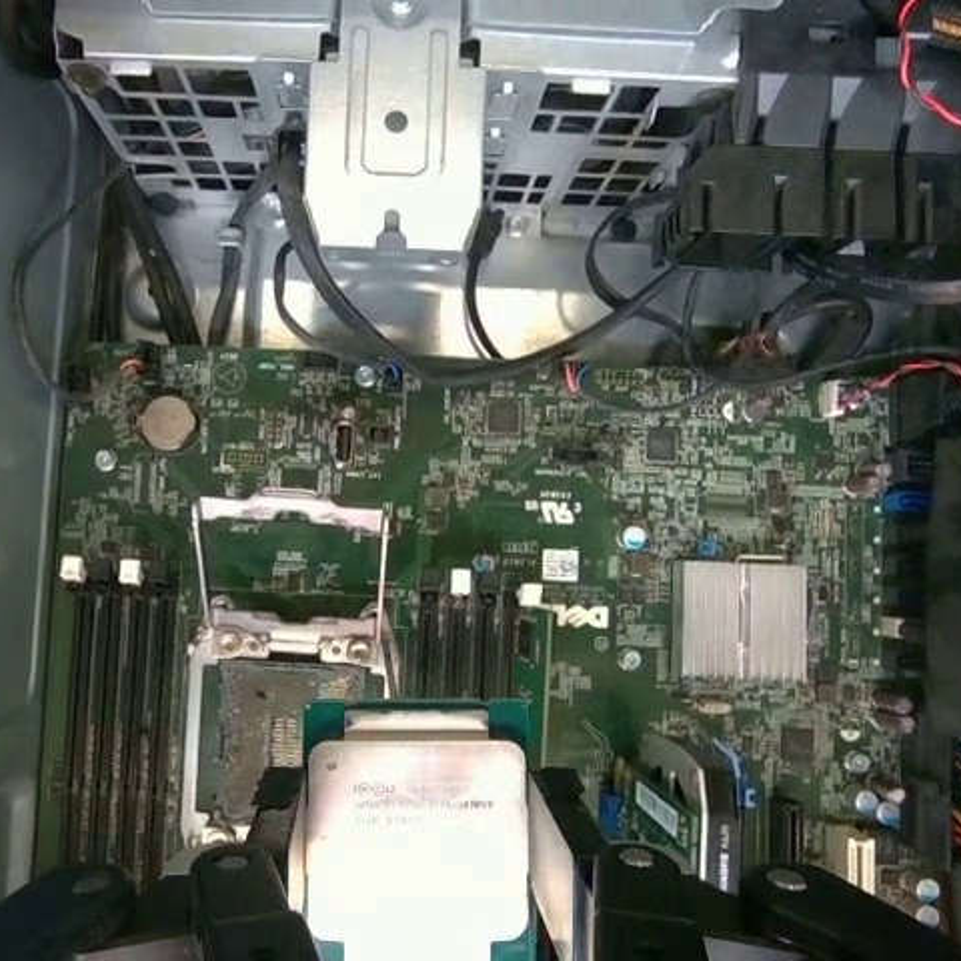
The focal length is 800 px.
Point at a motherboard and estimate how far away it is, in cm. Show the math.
Pixel: (299, 529)
Edge pixels: (52, 606), (882, 643)
Span in the image = √((882 - 52)² + (643 - 606)²) = 831 px
True span ≈ 30.1 cm
Distance from the camera = focal length · true span / span in the image = 800 · 30.1 / 831 = 29.0 cm
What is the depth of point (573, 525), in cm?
28.9
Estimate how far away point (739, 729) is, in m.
0.283
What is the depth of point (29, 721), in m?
0.279
